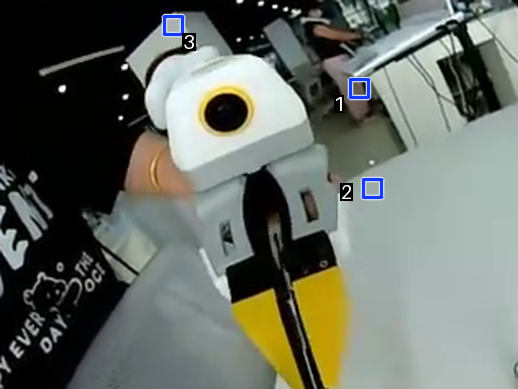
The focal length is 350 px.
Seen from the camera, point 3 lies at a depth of 417.9 cm.
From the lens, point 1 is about 349.0 cm away.
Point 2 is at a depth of 53.5 cm.
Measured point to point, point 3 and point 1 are 258.1 cm apart.
